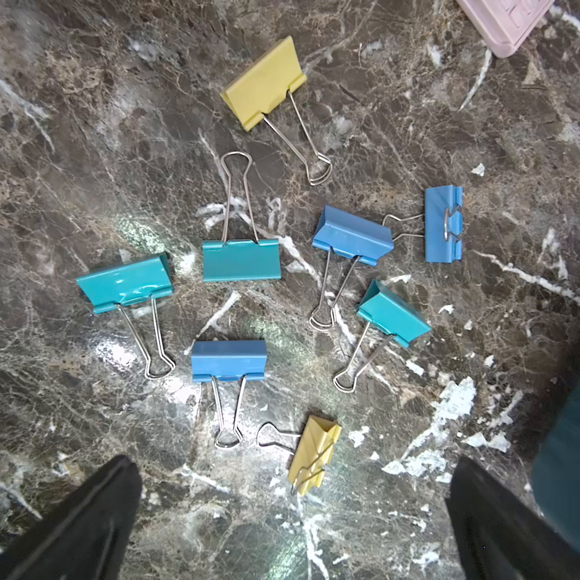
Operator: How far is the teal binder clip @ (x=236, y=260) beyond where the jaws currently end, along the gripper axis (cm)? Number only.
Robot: 13.6
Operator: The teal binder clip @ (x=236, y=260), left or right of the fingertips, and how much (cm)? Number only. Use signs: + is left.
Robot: 3.6
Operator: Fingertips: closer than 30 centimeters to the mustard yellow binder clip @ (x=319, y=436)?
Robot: Yes
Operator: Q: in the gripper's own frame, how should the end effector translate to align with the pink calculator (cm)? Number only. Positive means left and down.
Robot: [-14.1, -14.0]
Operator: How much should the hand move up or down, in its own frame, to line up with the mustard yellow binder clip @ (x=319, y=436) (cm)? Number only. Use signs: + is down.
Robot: 10.9
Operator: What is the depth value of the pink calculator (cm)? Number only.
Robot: 21.4
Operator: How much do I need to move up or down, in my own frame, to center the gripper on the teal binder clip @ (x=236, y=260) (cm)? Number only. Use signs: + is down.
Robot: -0.8
